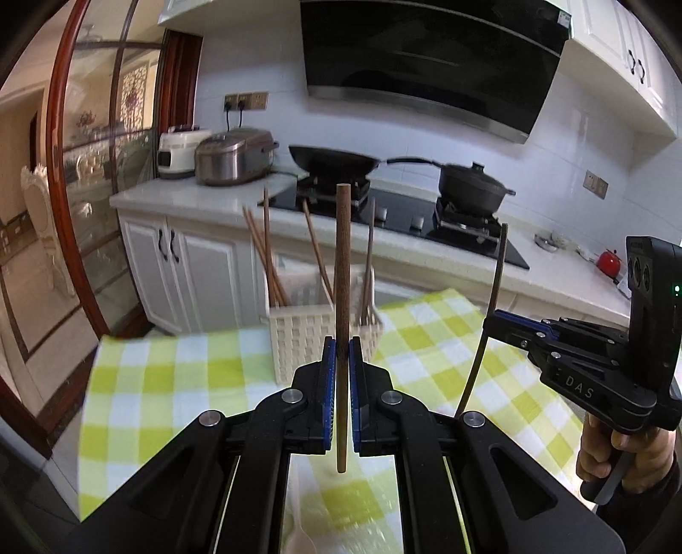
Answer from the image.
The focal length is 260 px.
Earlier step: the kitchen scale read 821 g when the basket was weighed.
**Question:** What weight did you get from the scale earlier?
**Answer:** 821 g

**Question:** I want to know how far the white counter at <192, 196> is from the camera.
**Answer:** 753 mm

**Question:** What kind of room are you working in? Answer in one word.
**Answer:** Kitchen

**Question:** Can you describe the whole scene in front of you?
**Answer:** My black gripper is holding a brown wooden chopstick upright above a table with a green and white checked cloth, where a pale basket holds more sticks. On the right, a person's hand holds another black gripper with a stick in its jaws. Behind them is a counter with cookers, a stove with pans, and a dark range hood above.

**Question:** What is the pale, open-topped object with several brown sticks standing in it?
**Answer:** It is a light-coloured basket-like holder.

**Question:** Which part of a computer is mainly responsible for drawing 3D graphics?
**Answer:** The graphics card (GPU)

